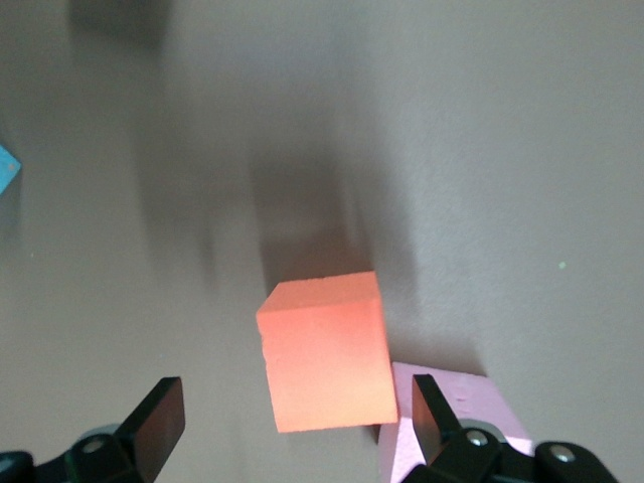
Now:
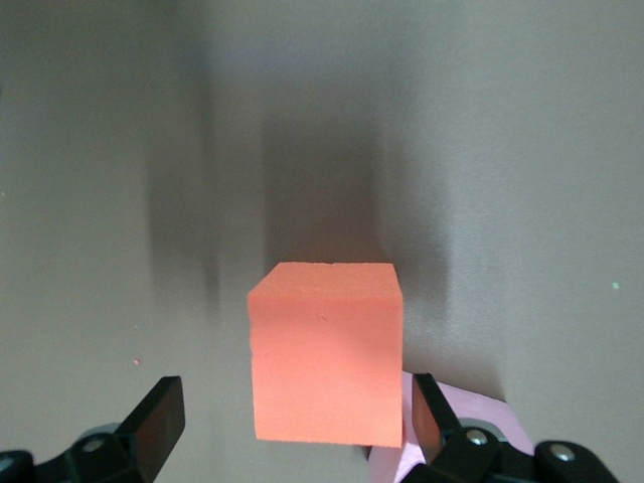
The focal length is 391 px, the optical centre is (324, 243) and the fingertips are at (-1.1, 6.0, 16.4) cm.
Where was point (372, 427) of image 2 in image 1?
[372, 408]
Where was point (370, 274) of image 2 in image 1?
[355, 283]
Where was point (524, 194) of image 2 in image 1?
[475, 198]
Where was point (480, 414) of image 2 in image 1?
[466, 390]
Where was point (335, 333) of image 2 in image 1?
[332, 335]
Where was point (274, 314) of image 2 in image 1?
[279, 326]
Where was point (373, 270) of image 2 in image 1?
[357, 279]
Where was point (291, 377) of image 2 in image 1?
[300, 376]
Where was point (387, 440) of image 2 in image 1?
[385, 418]
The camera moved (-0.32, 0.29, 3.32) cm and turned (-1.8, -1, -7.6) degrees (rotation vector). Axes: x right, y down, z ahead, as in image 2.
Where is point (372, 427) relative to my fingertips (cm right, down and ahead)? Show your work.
Match in image 1: (372, 408)
Lens distortion: small
Without the rotation = (372, 408) rotated by (1.8, 1, 7.6) degrees = (357, 399)
Disparity in y = 399 - 427 = -28 px
Pixels from centre = 399 - 243 = 156 px
Depth = (focal length * move down - pixels from centre * move ahead) / disparity = (391 * 0.29 - 156 * 3.32) / (-28) = (113.39 - 517.92) / (-28) = -404.53 / (-28) = 14.4 cm
Right of the camera = (x - centre x) * depth / focal length = (372 - 324) * 14.4 / 391 = 1.8 cm
Down from the camera = (y - centre y) * depth / focal length = (427 - 243) * 14.4 / 391 = 6.8 cm
Offset = (right, down, depth) - fingertips = (1.8, 6.8, 14.4) - (-1.1, 6.0, 16.4) = (2.9, 0.8, -2.0) cm
Would closing now pinch that exact spot? maybe
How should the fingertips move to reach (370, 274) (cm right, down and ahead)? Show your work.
Match in image 1: (355, 283)
Lens distortion: small
Without the rotation = (355, 283) rotated by (1.8, 1, 7.6) degrees = (357, 275)
Disparity in x = 357 - 370 = -13 px
Pixels from centre = 357 - 324 = 33 px
Depth = (focal length * move right - pixels from centre * move ahead) / disparity = (391 * (-0.32) - 33 * 3.32) / (-13) = (-125.12 - 109.56) / (-13) = -234.68 / (-13) = 18.1 cm
Right of the camera = (x - centre x) * depth / focal length = (370 - 324) * 18.1 / 391 = 2.1 cm
Down from the camera = (y - centre y) * depth / focal length = (274 - 243) * 18.1 / 391 = 1.4 cm
Offset = (right, down, depth) - fingertips = (2.1, 1.4, 18.1) - (-1.1, 6.0, 16.4) = (3.2, -4.6, 1.7) cm
Would closing now pinch that exact spot? no
